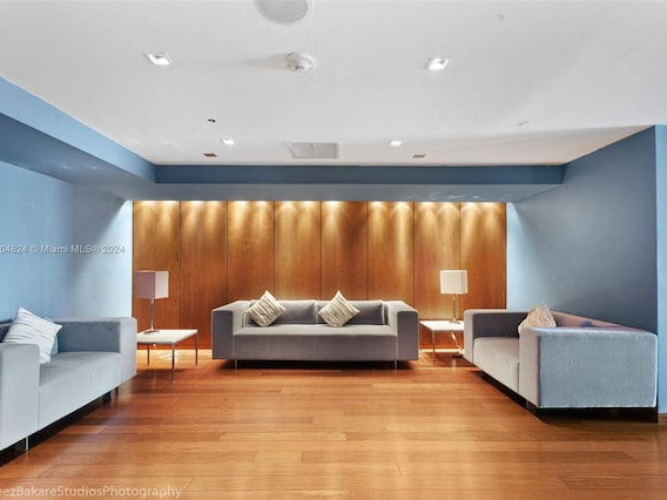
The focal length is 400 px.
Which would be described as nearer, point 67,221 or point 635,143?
point 635,143

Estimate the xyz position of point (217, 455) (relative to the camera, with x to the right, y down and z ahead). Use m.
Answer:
(-0.77, 1.37, 2.72)

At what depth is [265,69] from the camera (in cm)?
248

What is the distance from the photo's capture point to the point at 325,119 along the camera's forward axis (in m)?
3.34

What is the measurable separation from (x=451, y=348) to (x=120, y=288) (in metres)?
4.93

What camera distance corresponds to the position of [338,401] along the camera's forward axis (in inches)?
147

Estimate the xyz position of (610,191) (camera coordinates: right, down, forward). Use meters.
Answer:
(2.68, -0.56, 3.79)

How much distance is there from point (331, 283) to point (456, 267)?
1.94 metres

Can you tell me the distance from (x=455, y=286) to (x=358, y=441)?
303cm

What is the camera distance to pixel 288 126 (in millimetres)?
3523

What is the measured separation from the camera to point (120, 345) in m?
3.93

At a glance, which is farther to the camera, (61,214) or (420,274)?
(420,274)

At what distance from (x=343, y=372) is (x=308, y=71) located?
3.47 metres

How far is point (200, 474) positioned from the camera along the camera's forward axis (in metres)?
2.50

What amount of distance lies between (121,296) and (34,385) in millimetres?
3263

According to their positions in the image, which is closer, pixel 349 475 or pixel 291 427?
pixel 349 475

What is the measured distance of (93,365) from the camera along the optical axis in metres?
3.50

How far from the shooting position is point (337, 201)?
6077mm

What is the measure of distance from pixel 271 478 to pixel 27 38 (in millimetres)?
2751

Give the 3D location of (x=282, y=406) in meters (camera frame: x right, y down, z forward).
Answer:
(-0.45, 1.41, 3.64)

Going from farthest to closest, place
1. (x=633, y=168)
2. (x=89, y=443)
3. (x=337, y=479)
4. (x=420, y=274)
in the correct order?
1. (x=420, y=274)
2. (x=633, y=168)
3. (x=89, y=443)
4. (x=337, y=479)

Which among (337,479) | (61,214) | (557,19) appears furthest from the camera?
(61,214)

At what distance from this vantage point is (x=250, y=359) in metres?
5.09
